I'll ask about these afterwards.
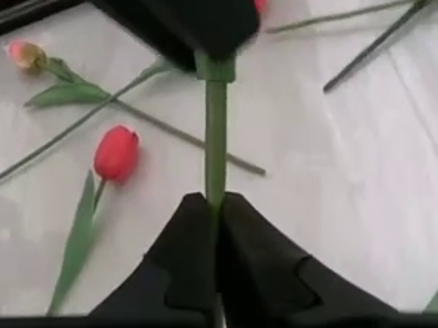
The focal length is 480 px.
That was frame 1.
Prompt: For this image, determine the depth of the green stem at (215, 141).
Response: 9.9 cm

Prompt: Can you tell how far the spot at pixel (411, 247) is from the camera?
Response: 30.6 cm

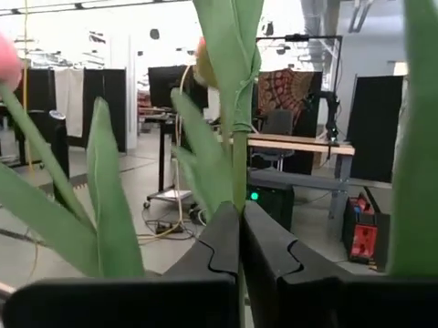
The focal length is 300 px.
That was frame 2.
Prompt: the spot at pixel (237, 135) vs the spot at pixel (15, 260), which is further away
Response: the spot at pixel (15, 260)

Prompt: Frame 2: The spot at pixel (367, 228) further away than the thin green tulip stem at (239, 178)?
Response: yes

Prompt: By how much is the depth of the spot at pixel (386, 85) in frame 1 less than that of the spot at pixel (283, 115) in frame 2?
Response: 448.0 cm

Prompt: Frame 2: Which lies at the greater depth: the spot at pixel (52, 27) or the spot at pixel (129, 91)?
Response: the spot at pixel (129, 91)

